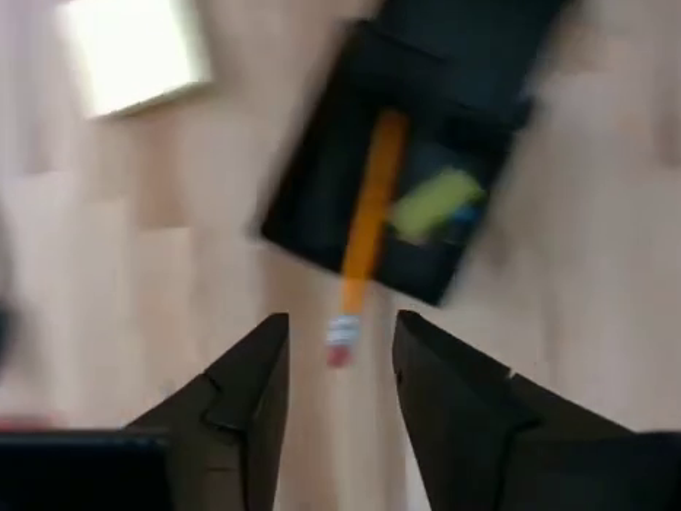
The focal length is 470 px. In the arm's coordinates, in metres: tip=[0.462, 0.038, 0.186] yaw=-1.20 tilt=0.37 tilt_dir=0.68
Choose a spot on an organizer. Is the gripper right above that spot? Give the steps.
Organizer: at (420, 151)
Where the gripper would land: (359, 286)
Gap right in the image ≈ 0.038 m
Gap up in the image ≈ 0.083 m
Image right, in the arm's axes = (cos(yaw), sin(yaw)) = (cos(-1.20), sin(-1.20)) = (0.362, -0.932)
Image up, in the arm's axes = (-sin(yaw), cos(yaw)) = (0.932, 0.362)
Move = gap right × image right + gap up × image up = 0.038 × (0.362, -0.932) + 0.083 × (0.932, 0.362) = (0.091, -0.005) m
New position = tip + move = (0.462, 0.038) + (0.091, -0.005) = (0.553, 0.033) m
Length of the move = √(0.091² + (-0.005)²) = 0.091 m
Lined up (within 0.02 m)? 0.091 ≥ 0.02, so no
